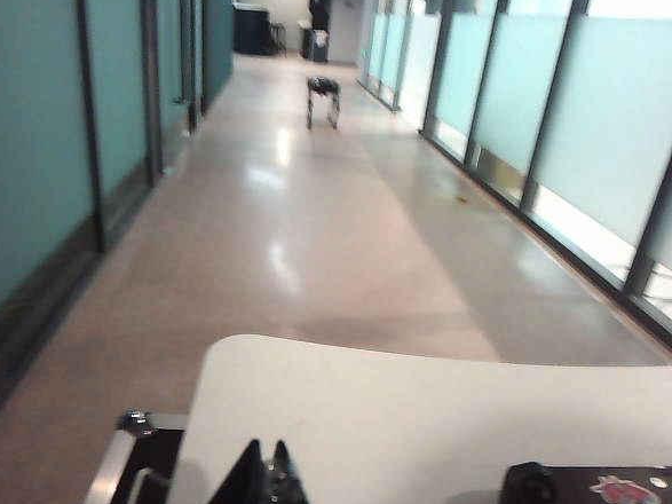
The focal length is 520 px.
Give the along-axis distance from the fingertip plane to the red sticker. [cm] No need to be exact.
20 cm.
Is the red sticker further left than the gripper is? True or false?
False.
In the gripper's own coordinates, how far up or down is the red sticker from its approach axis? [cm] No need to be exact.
29 cm down.
